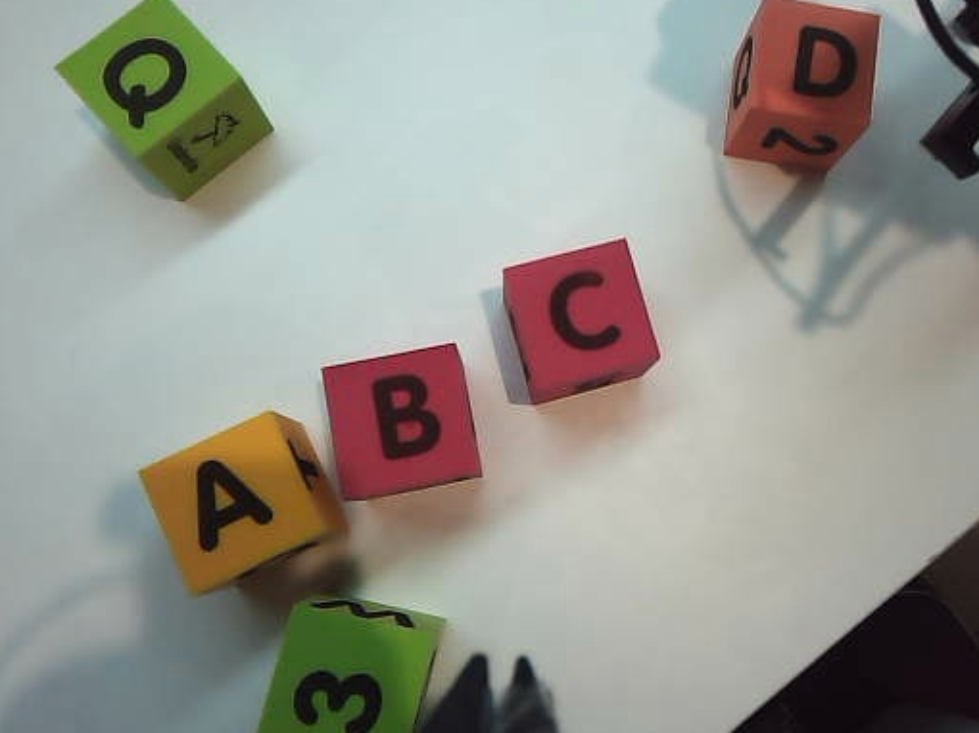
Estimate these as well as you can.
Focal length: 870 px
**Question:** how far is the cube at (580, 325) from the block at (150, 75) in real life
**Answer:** Around 0.194 m.

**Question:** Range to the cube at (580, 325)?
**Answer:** Around 0.337 m.

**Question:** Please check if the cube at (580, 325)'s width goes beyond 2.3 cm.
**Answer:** Yep.

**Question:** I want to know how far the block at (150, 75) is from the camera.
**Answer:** Around 0.342 m.

